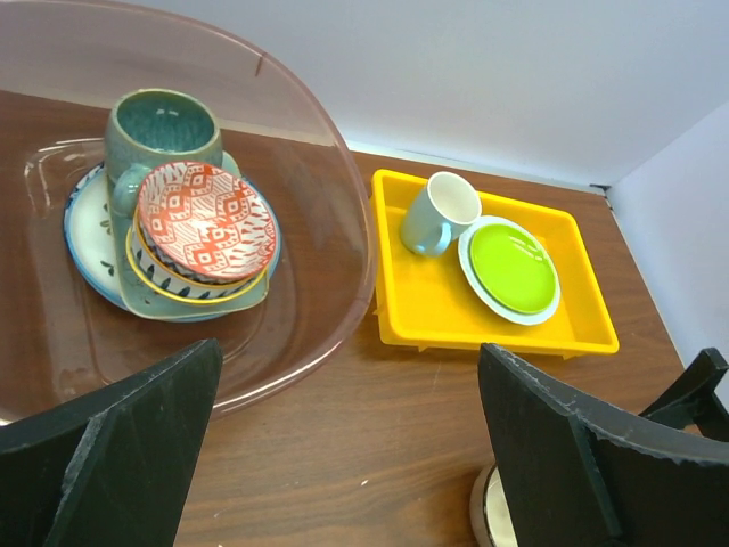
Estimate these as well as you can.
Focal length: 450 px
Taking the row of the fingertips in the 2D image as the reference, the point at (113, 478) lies below it.
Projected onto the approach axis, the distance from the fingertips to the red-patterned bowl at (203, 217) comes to 24.0 cm.
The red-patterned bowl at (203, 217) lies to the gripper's left.
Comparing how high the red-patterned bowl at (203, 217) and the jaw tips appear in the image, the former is higher.
